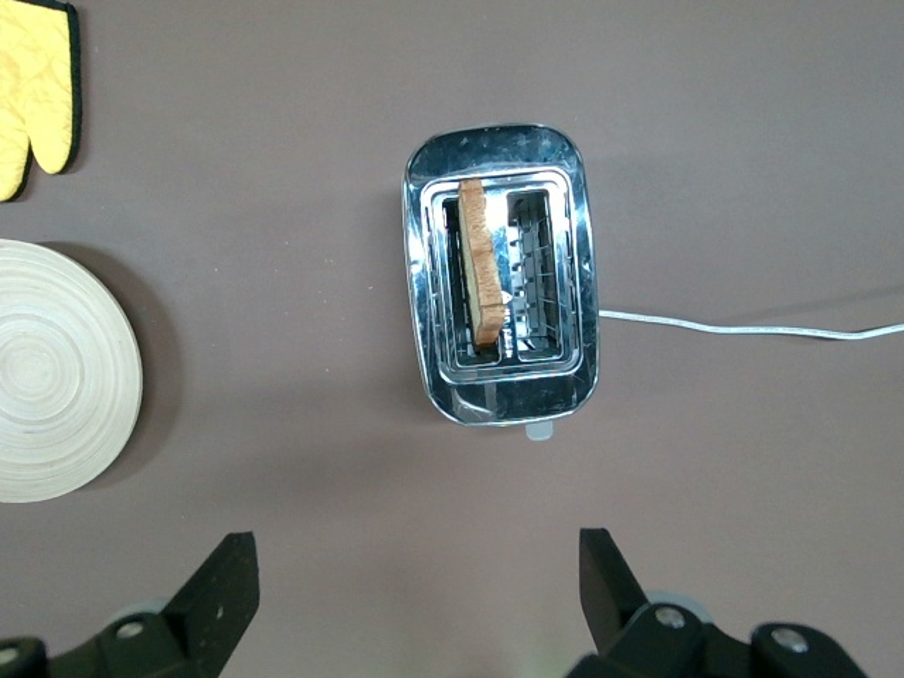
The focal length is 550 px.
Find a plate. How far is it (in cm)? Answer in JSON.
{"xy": [71, 359], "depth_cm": 62.9}
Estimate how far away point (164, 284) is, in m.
0.638
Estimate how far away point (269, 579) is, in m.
0.676
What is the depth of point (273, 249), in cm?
63.0
